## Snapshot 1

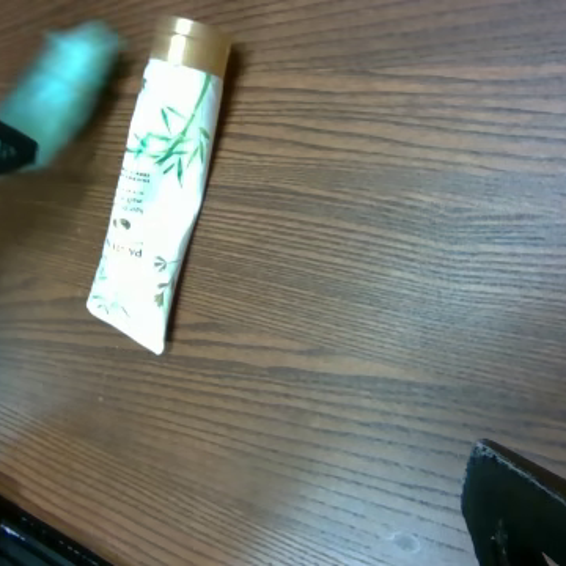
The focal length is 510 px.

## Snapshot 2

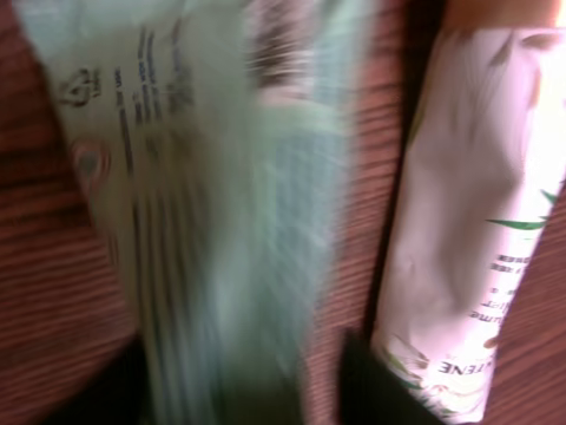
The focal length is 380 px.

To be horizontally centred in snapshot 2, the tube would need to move left.
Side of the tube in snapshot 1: left.
